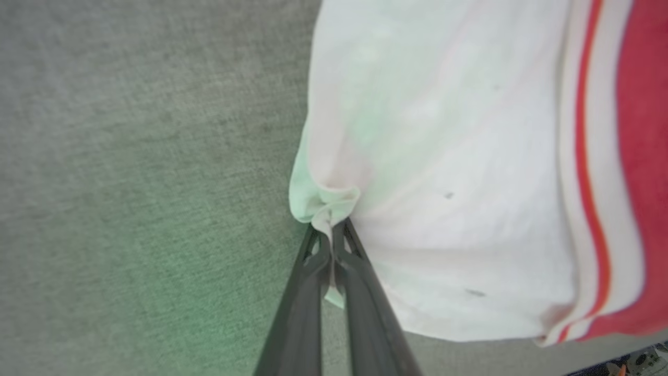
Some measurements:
* **the spot at pixel (152, 277) distance from viewpoint:** 8 centimetres.
* **nearest to cam (the spot at pixel (197, 331)|the spot at pixel (49, 154)):** The spot at pixel (49, 154).
* **camera range to the spot at pixel (340, 70):** 7 centimetres.
* **distance between the spot at pixel (317, 100) and the spot at pixel (197, 331):** 9 centimetres.
* **the spot at pixel (317, 100) observed depth:** 7 centimetres.
* **the spot at pixel (236, 251) depth from viewpoint:** 8 centimetres.
* **camera depth of the spot at pixel (129, 273):** 8 centimetres.
